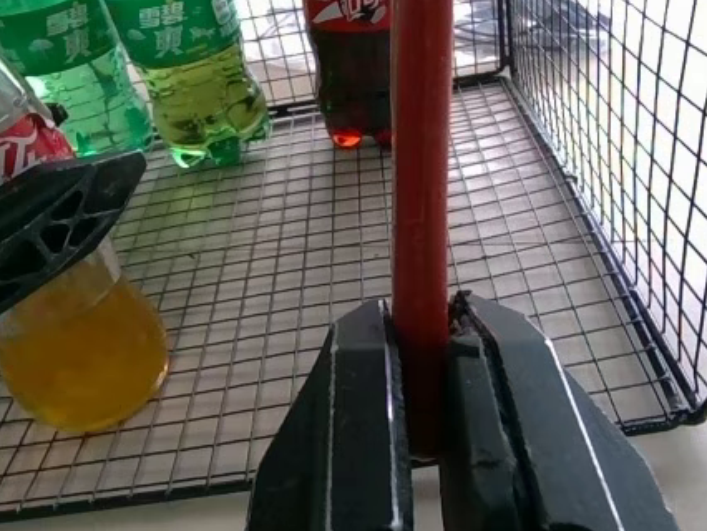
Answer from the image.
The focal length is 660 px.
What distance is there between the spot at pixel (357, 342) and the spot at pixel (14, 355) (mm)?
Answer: around 186 millimetres
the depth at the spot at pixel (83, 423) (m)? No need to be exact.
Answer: around 0.23 metres
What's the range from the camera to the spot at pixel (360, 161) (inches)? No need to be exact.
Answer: around 14 inches
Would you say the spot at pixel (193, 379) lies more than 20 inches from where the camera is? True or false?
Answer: false
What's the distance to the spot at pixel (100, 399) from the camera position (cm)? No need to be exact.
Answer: around 23 centimetres
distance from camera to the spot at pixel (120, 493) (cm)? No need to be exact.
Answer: around 21 centimetres
